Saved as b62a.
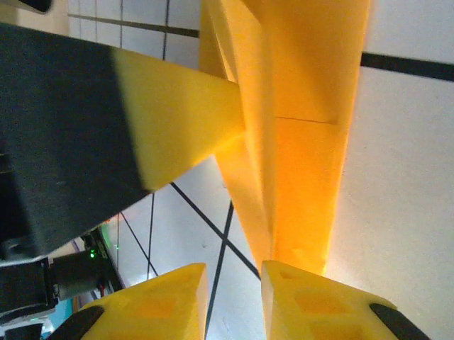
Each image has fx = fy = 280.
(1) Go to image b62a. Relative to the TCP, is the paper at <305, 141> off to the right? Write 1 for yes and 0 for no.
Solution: 1
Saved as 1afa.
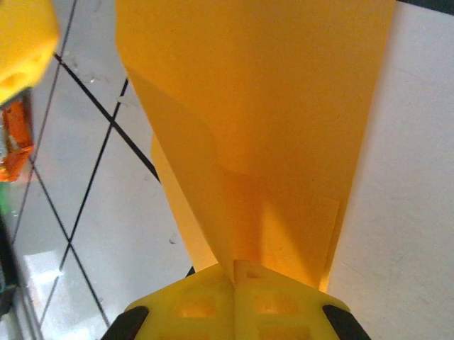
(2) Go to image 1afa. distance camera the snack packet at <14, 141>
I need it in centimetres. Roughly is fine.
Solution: 25 centimetres
